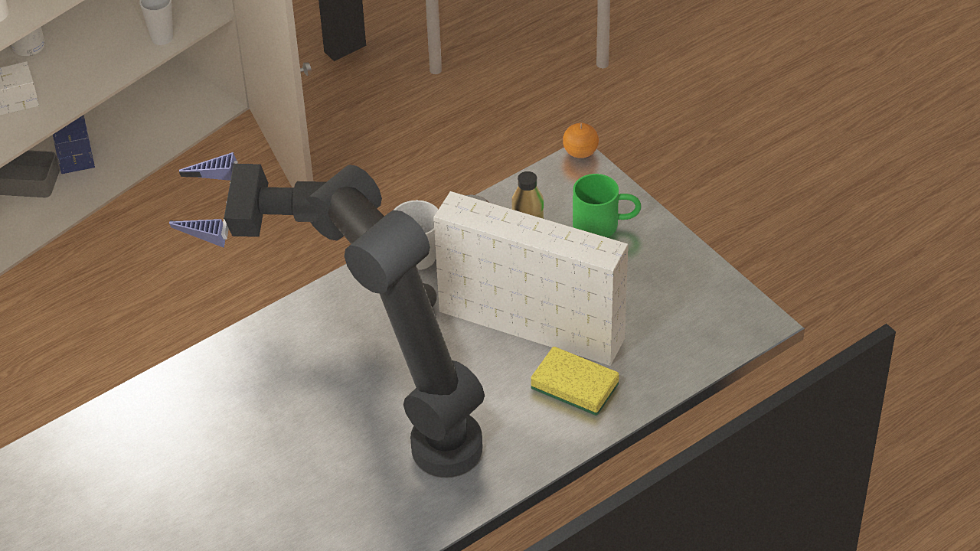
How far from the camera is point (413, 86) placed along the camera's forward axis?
183.67 inches

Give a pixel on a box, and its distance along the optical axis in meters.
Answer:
(531, 277), 3.065 meters

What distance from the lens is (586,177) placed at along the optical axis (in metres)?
3.31

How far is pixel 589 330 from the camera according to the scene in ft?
10.15

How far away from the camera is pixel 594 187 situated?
3329 mm

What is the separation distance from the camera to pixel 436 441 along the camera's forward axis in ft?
9.74

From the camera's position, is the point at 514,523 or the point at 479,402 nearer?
the point at 479,402

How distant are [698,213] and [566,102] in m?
0.45

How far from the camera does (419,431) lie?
2.96 meters

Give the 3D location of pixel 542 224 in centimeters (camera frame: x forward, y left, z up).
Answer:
(304.7, -7.7, 7.5)

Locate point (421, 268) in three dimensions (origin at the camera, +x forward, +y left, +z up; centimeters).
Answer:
(327.9, 10.9, 1.0)

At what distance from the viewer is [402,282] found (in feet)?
9.19

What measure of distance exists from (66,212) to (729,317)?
5.792 ft

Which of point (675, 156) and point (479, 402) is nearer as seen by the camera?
point (479, 402)

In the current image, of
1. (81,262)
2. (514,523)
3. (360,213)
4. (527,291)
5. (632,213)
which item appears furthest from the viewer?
(81,262)

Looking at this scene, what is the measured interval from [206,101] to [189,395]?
1.64m

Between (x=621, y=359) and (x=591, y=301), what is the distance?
0.14 meters

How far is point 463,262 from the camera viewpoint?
3.11 m
